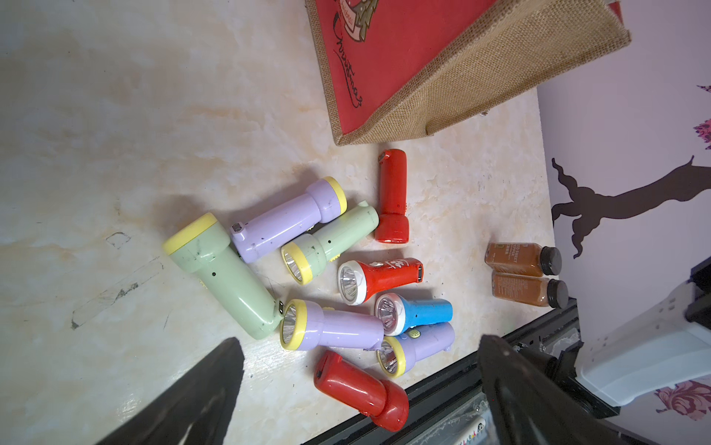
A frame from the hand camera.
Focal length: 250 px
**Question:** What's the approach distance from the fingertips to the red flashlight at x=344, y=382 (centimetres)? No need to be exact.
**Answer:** 10 cm

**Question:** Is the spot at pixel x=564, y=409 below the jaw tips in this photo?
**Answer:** yes

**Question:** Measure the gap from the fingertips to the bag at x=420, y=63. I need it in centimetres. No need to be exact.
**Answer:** 21 cm

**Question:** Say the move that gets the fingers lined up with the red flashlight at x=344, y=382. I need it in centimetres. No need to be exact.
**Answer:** left: 2 cm, down: 19 cm

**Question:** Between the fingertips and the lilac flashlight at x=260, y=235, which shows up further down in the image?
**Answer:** the fingertips

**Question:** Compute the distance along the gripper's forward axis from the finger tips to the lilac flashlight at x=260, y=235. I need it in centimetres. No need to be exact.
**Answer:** 14 cm

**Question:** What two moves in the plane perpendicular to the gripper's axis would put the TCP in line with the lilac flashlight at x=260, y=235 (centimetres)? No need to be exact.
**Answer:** left: 9 cm, down: 4 cm

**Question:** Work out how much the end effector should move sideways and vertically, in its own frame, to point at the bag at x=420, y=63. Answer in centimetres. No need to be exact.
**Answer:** right: 5 cm, up: 10 cm

